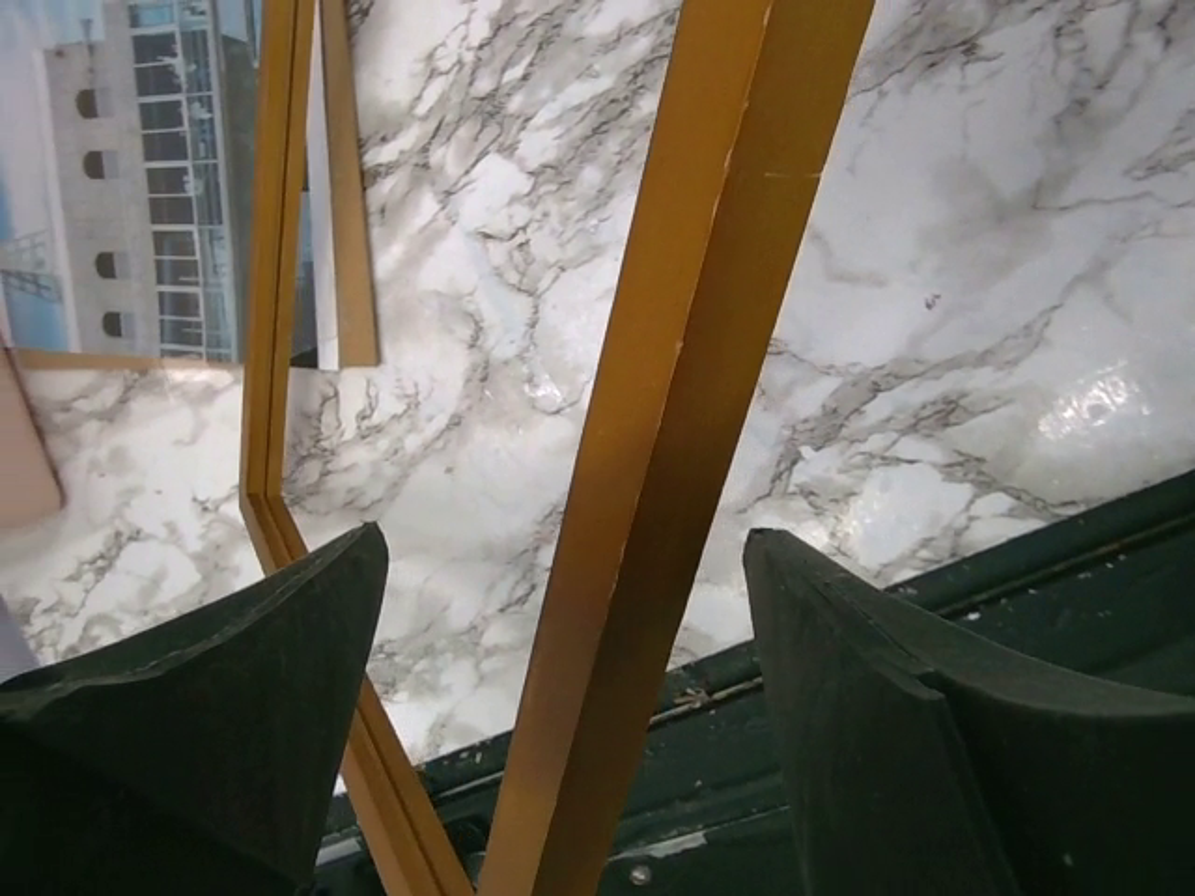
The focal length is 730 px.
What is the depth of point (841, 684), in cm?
9.6
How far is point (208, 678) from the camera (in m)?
0.079
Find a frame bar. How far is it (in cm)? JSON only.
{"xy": [757, 83], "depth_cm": 10.0}
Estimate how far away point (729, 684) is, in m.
0.379
